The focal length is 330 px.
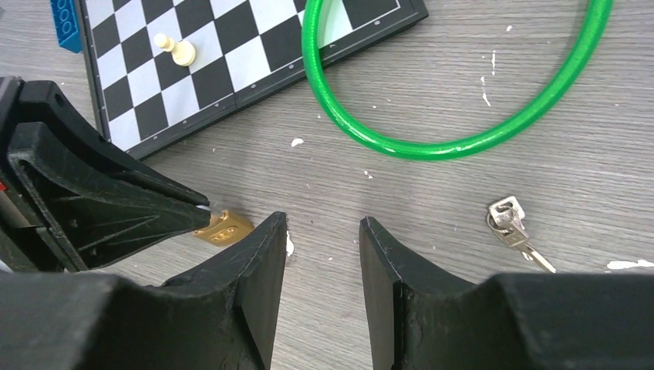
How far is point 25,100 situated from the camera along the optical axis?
0.161 meters

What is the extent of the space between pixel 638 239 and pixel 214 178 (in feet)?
0.999

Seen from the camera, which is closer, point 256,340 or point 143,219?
point 256,340

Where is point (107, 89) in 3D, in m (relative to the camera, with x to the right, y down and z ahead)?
(-0.219, -0.095, 0.326)

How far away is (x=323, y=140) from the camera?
0.264 metres

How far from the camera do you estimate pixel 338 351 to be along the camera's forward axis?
0.811 ft

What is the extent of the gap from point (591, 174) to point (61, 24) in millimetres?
511

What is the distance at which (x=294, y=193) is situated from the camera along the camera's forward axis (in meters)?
0.270

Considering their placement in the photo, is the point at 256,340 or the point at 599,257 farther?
the point at 599,257

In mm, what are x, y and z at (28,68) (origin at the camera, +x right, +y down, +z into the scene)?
(-370, -146, 408)

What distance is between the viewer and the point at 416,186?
0.778 feet

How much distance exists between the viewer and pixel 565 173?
0.676ft

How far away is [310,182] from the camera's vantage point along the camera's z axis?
266mm

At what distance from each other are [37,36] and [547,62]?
547 millimetres

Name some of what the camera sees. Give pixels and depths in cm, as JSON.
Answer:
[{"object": "key", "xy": [510, 222], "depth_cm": 20.8}]

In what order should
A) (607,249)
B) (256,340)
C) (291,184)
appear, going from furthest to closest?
(291,184)
(607,249)
(256,340)

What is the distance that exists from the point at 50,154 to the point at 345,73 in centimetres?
19.4

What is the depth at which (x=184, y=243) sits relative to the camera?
11.98 inches
